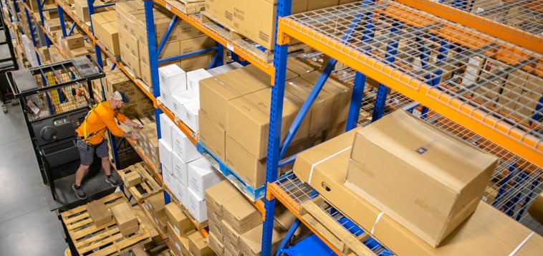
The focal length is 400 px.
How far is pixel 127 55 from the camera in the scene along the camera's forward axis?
538cm

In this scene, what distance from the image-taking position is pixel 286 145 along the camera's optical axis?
3246 mm

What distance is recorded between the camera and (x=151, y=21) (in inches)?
176

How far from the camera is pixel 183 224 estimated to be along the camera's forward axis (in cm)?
518

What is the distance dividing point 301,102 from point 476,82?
1.38 metres

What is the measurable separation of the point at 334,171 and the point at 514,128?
1297mm

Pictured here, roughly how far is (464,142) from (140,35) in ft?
12.5

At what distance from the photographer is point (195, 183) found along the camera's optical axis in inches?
179

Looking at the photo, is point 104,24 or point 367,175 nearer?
point 367,175

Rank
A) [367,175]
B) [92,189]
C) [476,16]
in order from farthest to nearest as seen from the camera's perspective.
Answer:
[92,189]
[476,16]
[367,175]

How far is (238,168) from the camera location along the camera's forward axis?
3.60 metres

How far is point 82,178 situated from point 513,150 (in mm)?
5891

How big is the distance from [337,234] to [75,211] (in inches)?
178

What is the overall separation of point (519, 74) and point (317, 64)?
7.50ft

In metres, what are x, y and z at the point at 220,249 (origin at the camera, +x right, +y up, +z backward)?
(-0.55, -1.31, -4.32)

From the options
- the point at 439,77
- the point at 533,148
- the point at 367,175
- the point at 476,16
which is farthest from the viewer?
the point at 476,16

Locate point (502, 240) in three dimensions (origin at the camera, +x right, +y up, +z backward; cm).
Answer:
(136, -66, -241)

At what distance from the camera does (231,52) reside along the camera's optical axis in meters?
5.79

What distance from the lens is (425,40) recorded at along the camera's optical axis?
2.63 metres

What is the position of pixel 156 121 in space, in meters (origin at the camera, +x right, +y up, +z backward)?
(-1.51, 0.08, -5.21)

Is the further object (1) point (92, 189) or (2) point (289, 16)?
(1) point (92, 189)

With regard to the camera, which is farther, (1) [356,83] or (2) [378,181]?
(1) [356,83]

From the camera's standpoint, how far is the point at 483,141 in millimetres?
3869
